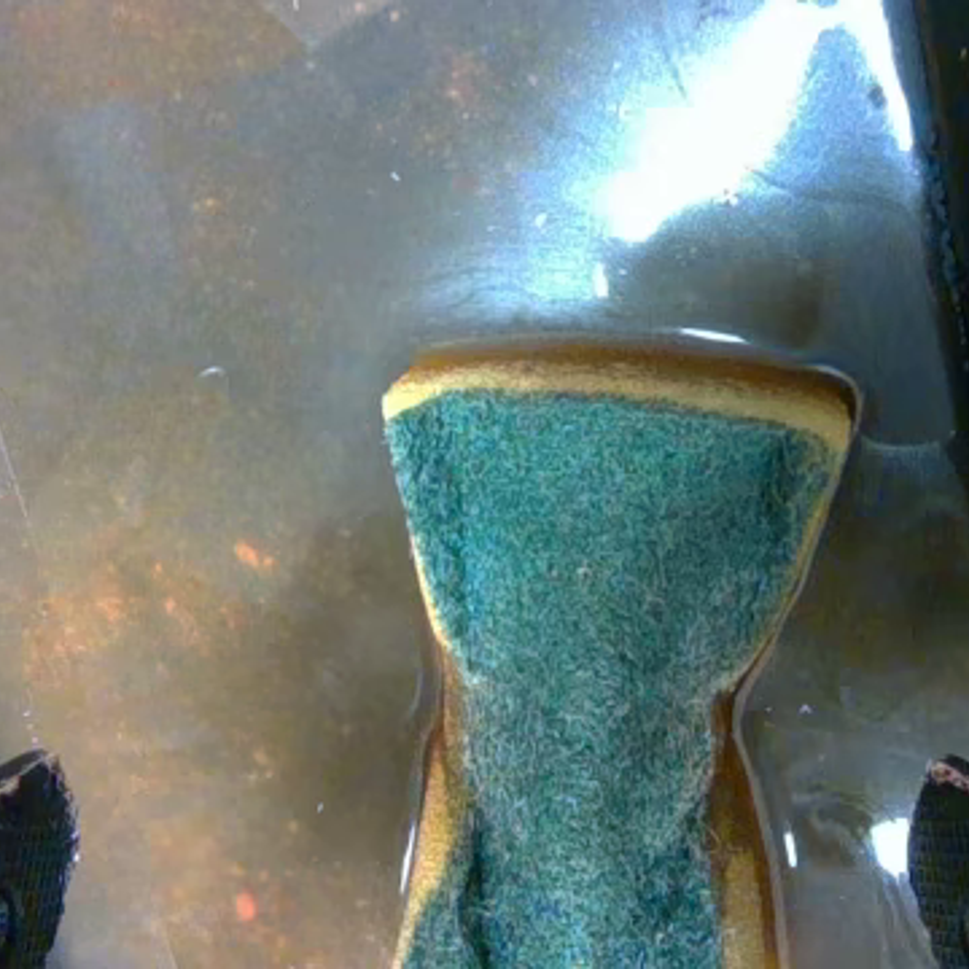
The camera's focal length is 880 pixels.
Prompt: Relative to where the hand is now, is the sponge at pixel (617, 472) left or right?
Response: right

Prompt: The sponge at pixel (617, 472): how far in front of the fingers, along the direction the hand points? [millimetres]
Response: 16 millimetres

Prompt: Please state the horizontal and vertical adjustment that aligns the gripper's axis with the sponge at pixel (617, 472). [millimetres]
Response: 14 millimetres to the right, then 32 millimetres up

